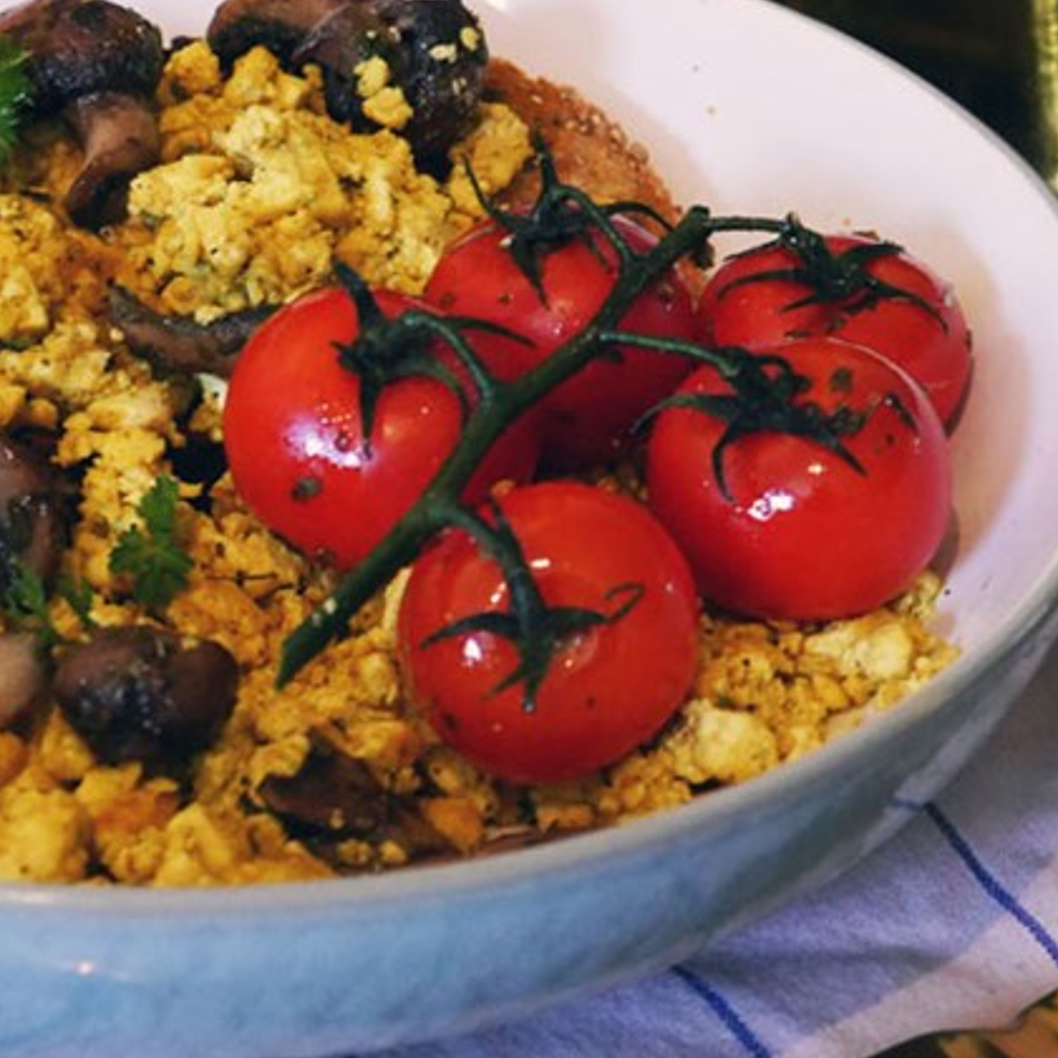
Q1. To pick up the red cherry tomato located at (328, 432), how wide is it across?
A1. About 3.2 centimeters.

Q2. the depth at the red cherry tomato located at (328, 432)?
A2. About 46.8 centimeters.

